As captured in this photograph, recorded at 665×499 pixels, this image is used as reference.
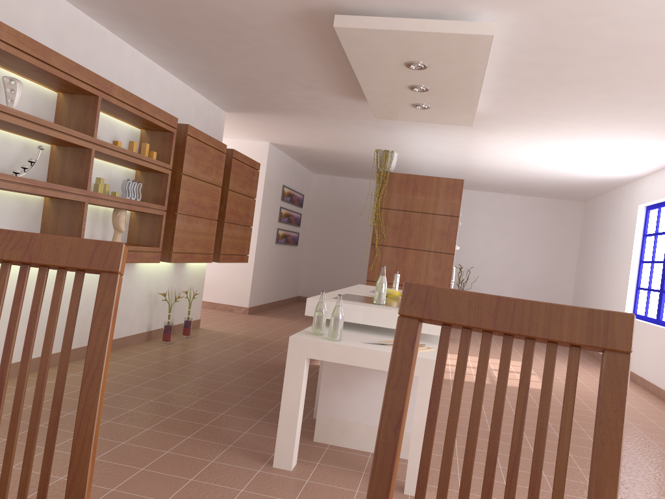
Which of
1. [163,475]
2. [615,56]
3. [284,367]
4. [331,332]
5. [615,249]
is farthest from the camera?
[615,249]

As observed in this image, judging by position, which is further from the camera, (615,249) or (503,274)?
(503,274)

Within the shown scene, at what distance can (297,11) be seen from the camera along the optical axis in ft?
11.5

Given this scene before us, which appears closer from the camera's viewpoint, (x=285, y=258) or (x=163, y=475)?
(x=163, y=475)

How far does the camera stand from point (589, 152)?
630 cm

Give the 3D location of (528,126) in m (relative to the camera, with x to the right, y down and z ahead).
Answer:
(1.88, -1.18, 5.52)

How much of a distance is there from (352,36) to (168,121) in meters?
1.87

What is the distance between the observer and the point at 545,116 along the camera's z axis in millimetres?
5111

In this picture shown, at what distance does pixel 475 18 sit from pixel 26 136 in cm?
271

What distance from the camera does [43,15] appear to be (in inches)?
142

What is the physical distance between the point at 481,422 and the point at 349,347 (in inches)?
73.0

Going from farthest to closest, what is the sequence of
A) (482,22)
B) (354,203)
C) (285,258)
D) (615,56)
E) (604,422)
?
1. (354,203)
2. (285,258)
3. (615,56)
4. (482,22)
5. (604,422)

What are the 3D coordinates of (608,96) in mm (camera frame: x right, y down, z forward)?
(2078, -1153, 4341)

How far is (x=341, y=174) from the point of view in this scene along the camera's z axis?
10.8 m

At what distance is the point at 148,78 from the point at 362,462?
143 inches

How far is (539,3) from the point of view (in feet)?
9.83

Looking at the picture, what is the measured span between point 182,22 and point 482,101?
251cm

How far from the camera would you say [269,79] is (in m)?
5.05

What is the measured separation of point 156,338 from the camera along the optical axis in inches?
221

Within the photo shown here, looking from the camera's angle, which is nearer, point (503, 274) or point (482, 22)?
point (482, 22)

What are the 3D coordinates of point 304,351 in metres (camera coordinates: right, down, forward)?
(-0.14, 0.50, 2.80)

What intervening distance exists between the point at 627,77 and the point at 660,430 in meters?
2.74

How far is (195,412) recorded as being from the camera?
351cm
